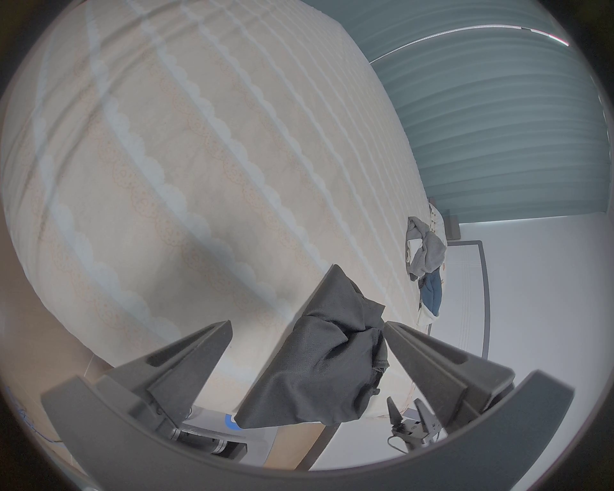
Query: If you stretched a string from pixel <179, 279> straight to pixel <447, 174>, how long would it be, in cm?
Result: 183.3 cm.
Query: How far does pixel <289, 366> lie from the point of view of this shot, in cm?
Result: 14.8 cm.
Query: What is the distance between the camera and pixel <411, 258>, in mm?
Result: 495 mm.
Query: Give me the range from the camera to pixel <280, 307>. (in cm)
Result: 16.9 cm.
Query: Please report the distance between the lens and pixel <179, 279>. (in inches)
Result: 4.2 in.
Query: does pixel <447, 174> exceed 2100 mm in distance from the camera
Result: Nope.
